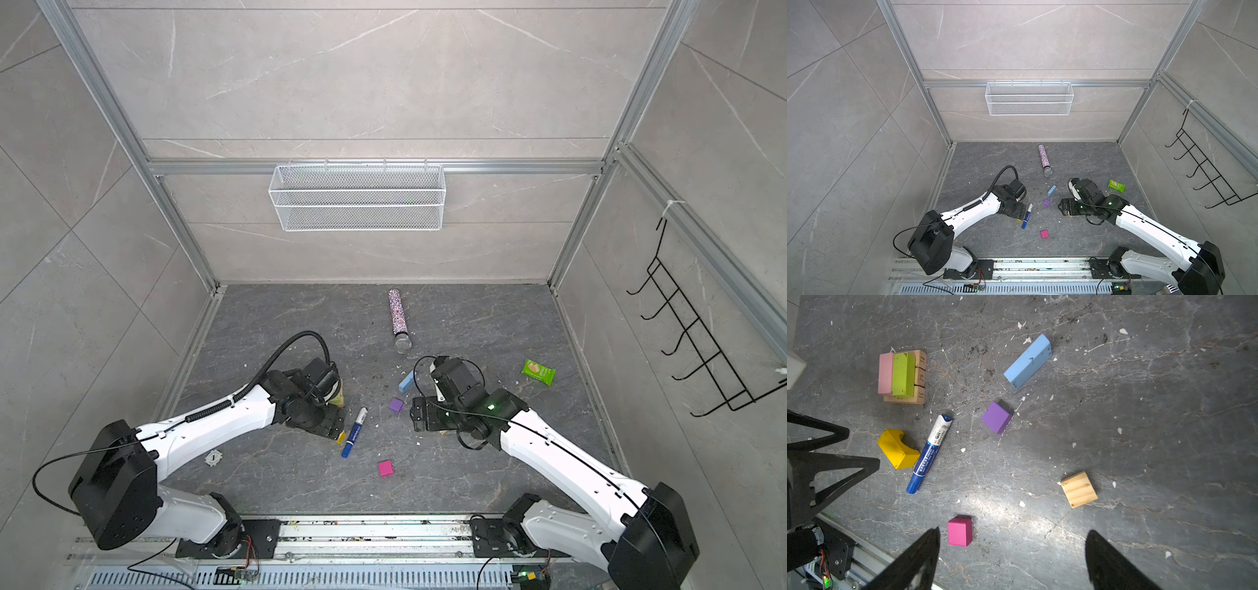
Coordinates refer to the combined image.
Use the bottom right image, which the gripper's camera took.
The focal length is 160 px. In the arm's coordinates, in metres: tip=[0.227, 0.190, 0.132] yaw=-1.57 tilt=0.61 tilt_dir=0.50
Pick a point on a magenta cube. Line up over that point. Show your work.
Magenta cube: pixel (959, 531)
Going straight down, the gripper lands at: (1041, 490)
Gap right in the picture ≈ -0.111 m
Gap up in the picture ≈ -0.056 m
Picture right, in the arm's axes = (cos(yaw), sin(yaw)) = (cos(-1.57), sin(-1.57)) = (0.001, -1.000)
Picture up, in the arm's axes = (-sin(yaw), cos(yaw)) = (1.000, 0.001)
Move = gap right × picture right + gap up × picture up = -0.111 × (0.001, -1.000) + (-0.056) × (1.000, 0.001) = (-0.056, 0.111) m
New position = tip + move = (0.227, 0.190) + (-0.056, 0.111) = (0.171, 0.301) m
Length of the move = √((-0.056)² + 0.111²) = 0.124 m
Lined up before moving (within 0.02 m)? 0.124 ≥ 0.02, so no
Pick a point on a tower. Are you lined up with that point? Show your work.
Tower: pixel (902, 377)
Going straight down, the gripper lands at: (1041, 490)
Gap right in the picture ≈ -0.203 m
Gap up in the picture ≈ 0.153 m
Picture right, in the arm's axes = (cos(yaw), sin(yaw)) = (cos(-1.57), sin(-1.57)) = (0.001, -1.000)
Picture up, in the arm's axes = (-sin(yaw), cos(yaw)) = (1.000, 0.001)
Move = gap right × picture right + gap up × picture up = -0.203 × (0.001, -1.000) + 0.153 × (1.000, 0.001) = (0.153, 0.203) m
New position = tip + move = (0.227, 0.190) + (0.153, 0.203) = (0.380, 0.393) m
Length of the move = √(0.153² + 0.203²) = 0.254 m
Lined up (within 0.02 m)? 0.254 ≥ 0.02, so no
